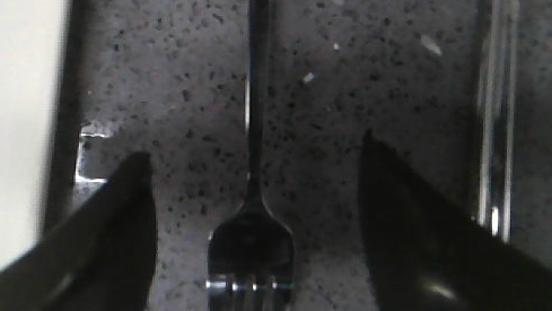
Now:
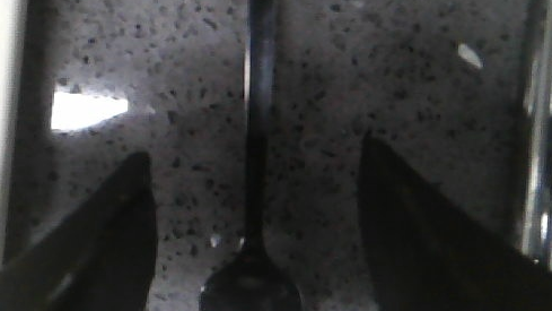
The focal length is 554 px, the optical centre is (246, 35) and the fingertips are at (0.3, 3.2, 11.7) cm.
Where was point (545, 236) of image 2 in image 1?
[499, 199]
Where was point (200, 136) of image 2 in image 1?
[209, 111]
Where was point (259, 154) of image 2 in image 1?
[258, 127]
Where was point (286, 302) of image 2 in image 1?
[281, 255]
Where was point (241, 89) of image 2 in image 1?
[243, 73]
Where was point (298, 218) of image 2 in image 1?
[291, 182]
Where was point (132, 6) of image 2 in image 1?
[155, 3]
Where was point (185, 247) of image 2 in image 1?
[196, 206]
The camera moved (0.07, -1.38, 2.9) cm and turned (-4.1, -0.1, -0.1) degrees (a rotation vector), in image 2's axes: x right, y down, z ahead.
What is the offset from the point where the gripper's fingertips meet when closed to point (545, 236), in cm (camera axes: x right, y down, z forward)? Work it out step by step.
In image 1: (499, 199)
Lens distortion: small
With the camera's turn undone = (499, 199) rotated by (4.1, 0.1, 0.1) degrees = (495, 157)
Disparity in y = 157 - 236 = -79 px
Pixels from centre = 157 - 35 = 122 px
Depth = (focal length · move down - pixels from centre · move ahead) / disparity = (554 · (-1.38) - 122 · 2.9) / (-79) = (-764.52 - 353.8) / (-79) = -1118.32 / (-79) = 14.2 cm
Right of the camera = (x - centre x) · depth / focal length = (545 - 246) · 14.2 / 554 = 7.7 cm
Down from the camera = (y - centre y) · depth / focal length = (236 - 35) · 14.2 / 554 = 5.2 cm
From the fingertips = (right, down, depth) - fingertips = (7.7, 5.2, 14.2) - (0.3, 3.2, 11.7) = (7.4, 2.0, 2.5) cm
Between the fingers? no
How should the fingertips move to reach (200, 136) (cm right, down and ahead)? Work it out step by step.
In image 1: (209, 111)
Lens distortion: small
With the camera's turn undone = (209, 111) rotated by (4.1, 0.1, 0.1) degrees = (210, 71)
Disparity in y = 71 - 136 = -65 px
Pixels from centre = 71 - 35 = 36 px
Depth = (focal length · move down - pixels from centre · move ahead) / disparity = (554 · (-1.38) - 36 · 2.9) / (-65) = (-764.52 - 104.4) / (-65) = -868.92 / (-65) = 13.4 cm
Right of the camera = (x - centre x) · depth / focal length = (200 - 246) · 13.4 / 554 = -1.1 cm
Down from the camera = (y - centre y) · depth / focal length = (136 - 35) · 13.4 / 554 = 2.4 cm
From the fingertips = (right, down, depth) - fingertips = (-1.1, 2.4, 13.4) - (0.3, 3.2, 11.7) = (-1.4, -0.8, 1.7) cm
Between the fingers? no
